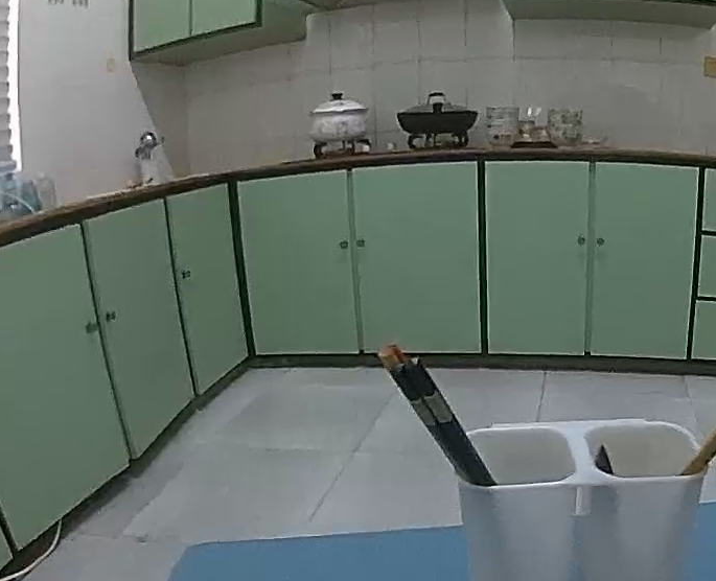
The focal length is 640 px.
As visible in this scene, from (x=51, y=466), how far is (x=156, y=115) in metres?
1.754

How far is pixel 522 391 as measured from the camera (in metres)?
1.985

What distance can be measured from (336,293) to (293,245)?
0.240 meters

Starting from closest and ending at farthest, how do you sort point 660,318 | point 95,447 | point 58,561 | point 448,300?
1. point 58,561
2. point 95,447
3. point 660,318
4. point 448,300

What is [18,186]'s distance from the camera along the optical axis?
6.375 ft

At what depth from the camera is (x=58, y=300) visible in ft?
4.902

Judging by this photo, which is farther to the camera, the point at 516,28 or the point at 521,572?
the point at 516,28

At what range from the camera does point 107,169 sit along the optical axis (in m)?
2.427

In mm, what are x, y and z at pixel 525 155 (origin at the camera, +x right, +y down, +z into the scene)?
(517, -453, 2008)

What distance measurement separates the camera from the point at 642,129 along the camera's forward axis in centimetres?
230.5

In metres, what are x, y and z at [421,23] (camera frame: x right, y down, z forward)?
(0.202, -1.120, 2.504)

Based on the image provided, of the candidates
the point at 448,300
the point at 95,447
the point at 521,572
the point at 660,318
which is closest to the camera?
the point at 521,572

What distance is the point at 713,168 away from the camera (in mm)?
1801

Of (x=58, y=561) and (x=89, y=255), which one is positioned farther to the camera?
(x=89, y=255)

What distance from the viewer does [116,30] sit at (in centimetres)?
241.3

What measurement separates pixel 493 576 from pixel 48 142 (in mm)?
2291

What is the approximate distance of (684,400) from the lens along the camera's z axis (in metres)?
1.779

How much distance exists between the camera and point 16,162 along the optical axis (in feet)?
6.529

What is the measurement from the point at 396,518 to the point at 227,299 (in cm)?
122.7

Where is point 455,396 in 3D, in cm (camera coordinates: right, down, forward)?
(30.8, 33.6, 199.4)

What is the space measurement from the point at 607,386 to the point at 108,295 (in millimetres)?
1555

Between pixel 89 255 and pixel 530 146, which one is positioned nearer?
pixel 89 255

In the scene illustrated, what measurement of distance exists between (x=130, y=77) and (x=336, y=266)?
1.277 metres
